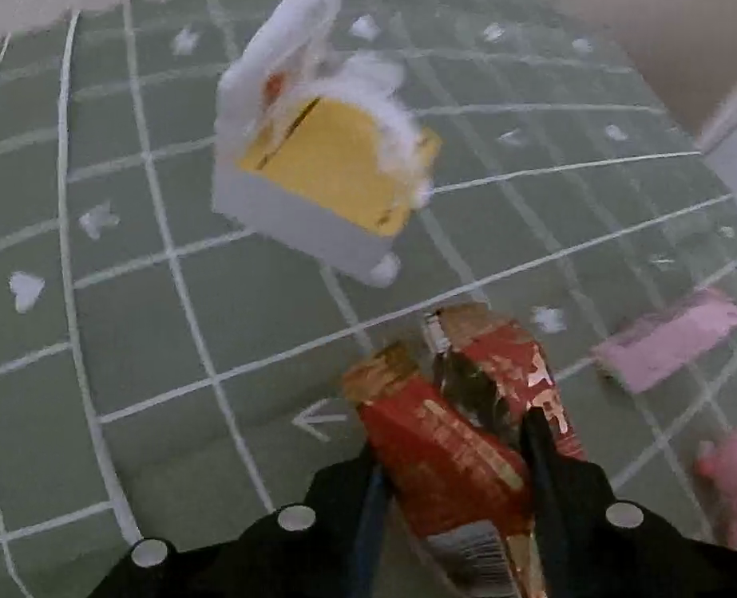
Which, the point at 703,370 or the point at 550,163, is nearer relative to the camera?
the point at 703,370

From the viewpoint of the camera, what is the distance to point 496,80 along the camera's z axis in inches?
10.32

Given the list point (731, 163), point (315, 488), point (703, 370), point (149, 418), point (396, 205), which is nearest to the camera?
point (315, 488)

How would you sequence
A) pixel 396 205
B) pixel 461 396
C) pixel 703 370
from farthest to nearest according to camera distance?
pixel 703 370 > pixel 396 205 > pixel 461 396

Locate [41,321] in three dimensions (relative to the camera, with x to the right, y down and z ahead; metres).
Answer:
(-0.106, 0.006, 0.132)

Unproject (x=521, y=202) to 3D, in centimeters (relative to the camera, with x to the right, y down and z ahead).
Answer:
(7.0, -4.5, 21.6)

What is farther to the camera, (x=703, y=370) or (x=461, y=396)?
(x=703, y=370)

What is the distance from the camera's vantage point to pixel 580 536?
0.225 feet

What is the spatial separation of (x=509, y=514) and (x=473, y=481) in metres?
0.01

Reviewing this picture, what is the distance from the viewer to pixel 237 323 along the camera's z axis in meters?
0.15

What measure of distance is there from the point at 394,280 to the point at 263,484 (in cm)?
8.4

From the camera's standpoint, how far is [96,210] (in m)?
0.16

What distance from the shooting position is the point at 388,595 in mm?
125

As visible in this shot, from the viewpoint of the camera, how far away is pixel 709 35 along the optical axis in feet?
1.86

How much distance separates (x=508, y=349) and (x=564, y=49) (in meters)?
0.31

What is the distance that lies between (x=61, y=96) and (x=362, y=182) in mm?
147

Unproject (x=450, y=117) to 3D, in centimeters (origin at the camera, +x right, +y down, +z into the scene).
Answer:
(3.9, -9.1, 23.1)

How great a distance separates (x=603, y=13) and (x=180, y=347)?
869mm

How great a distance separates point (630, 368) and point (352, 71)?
15.2 centimetres

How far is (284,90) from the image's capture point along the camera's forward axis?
0.429 ft

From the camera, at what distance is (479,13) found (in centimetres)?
30.3

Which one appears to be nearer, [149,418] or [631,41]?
[149,418]

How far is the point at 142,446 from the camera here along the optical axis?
0.416 feet
